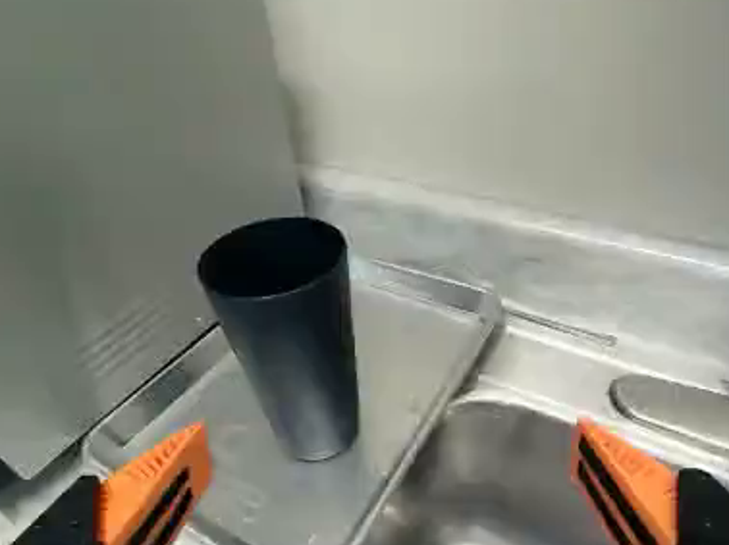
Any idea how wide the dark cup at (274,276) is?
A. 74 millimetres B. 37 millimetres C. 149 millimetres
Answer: A
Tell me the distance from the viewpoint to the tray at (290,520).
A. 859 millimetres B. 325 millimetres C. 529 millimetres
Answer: B
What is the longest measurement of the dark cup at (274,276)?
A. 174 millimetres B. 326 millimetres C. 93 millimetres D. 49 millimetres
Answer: A
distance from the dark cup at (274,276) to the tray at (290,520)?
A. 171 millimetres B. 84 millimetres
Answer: A
